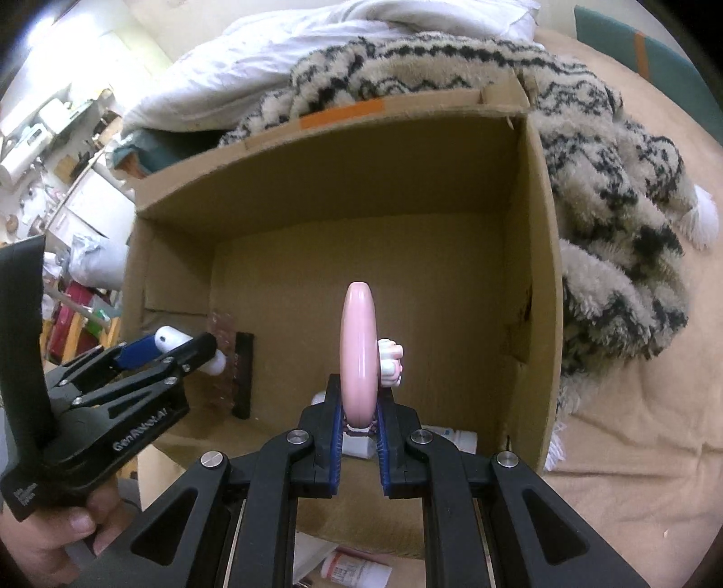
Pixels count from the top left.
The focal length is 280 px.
Question: If the pink disc @ [357, 348] is the reference, is the box @ [420, 196] closer to the camera or farther away? Format: JSON
Answer: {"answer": "farther"}

Question: Moving the box @ [420, 196] toward the pink disc @ [357, 348]: up or down, as seen in the picture? Format: JSON
Answer: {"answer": "down"}

Question: Would a 3 centimetres gap between the fingers be wide enough for the pink disc @ [357, 348]? Format: JSON
Answer: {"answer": true}

